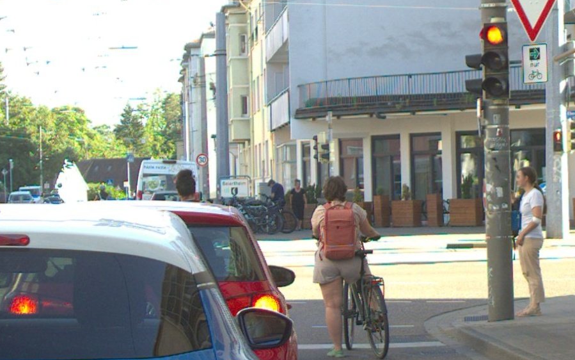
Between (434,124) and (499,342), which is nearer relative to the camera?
(499,342)

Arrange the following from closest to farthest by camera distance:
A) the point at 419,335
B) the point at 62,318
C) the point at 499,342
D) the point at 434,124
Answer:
the point at 62,318
the point at 499,342
the point at 419,335
the point at 434,124

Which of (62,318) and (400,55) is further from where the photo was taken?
(400,55)

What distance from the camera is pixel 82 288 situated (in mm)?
5811

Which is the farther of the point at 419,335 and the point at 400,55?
the point at 400,55

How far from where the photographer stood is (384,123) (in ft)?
242

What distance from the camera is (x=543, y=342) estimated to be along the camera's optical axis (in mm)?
19434

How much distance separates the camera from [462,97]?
6680cm

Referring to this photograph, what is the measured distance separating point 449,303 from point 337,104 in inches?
1837

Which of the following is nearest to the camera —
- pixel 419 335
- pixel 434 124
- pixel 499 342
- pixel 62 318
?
pixel 62 318

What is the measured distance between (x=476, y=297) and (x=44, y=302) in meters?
23.2

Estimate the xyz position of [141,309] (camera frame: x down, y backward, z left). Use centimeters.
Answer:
(34, -581, 39)

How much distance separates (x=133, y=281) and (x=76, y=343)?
33 cm

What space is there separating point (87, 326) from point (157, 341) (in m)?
0.26

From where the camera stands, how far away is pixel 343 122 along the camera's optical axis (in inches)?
2921

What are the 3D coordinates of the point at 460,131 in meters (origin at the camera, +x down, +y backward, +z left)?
(-1.55, -70.62, -5.59)

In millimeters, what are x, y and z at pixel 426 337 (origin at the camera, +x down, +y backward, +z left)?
(1610, -22572, -1438)

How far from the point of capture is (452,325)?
949 inches

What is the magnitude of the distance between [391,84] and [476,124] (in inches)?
181

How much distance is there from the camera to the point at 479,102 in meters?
66.0

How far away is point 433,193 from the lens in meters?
72.2

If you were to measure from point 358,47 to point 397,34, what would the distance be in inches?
54.9

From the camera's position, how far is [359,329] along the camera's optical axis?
20.3m
